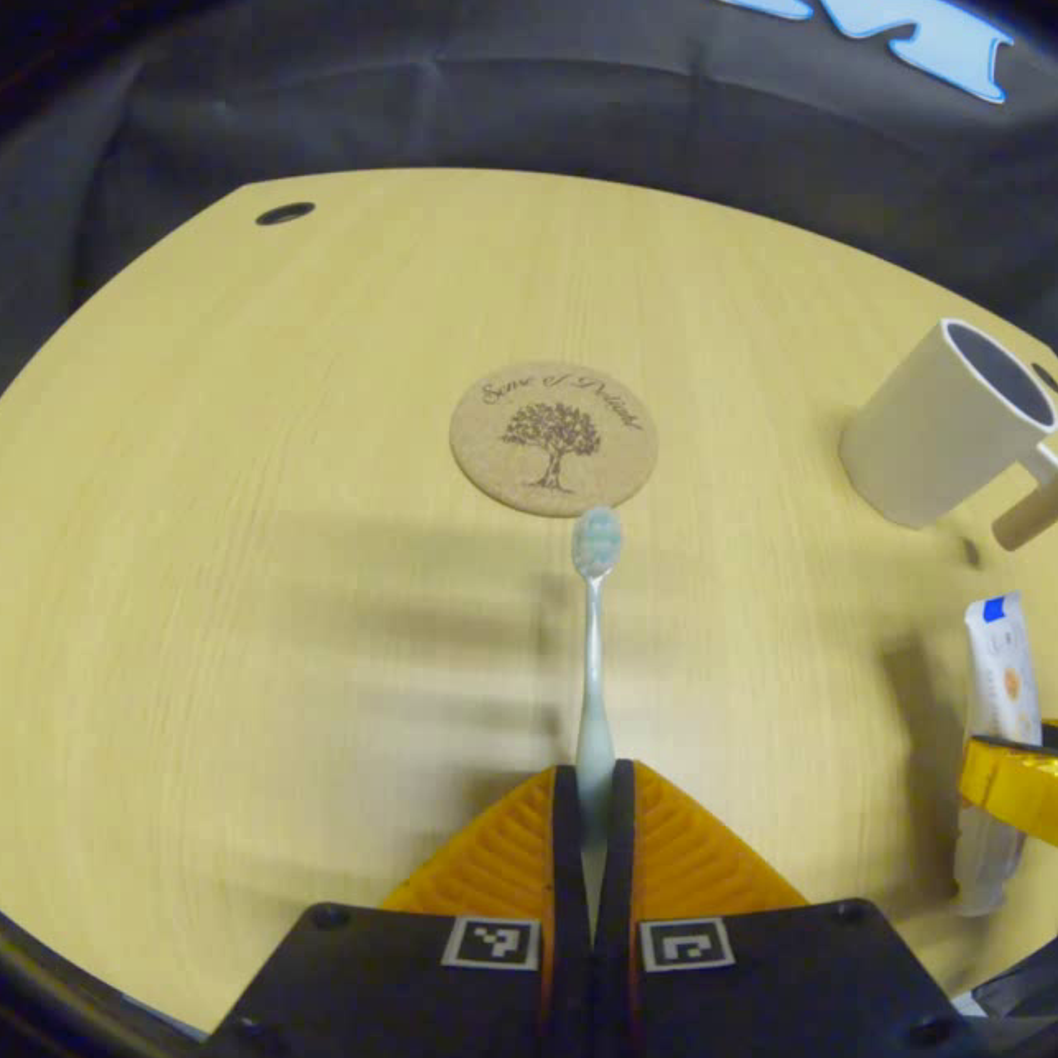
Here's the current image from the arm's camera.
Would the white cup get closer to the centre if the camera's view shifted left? no
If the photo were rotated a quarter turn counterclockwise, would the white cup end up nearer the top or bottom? top
